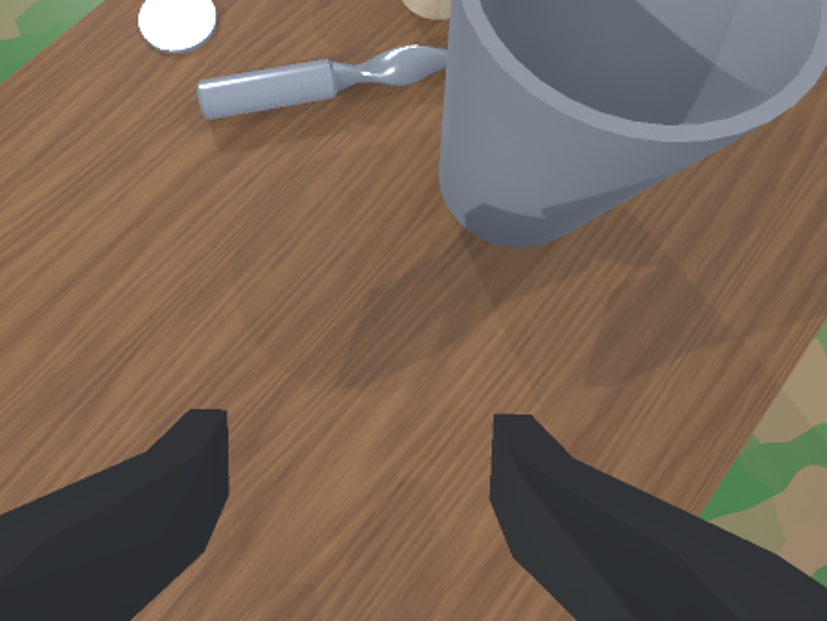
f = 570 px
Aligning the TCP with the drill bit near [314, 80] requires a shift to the left.
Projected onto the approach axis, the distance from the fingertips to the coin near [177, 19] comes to 8.1 centimetres.
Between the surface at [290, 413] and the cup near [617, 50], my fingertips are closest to the surface at [290, 413].
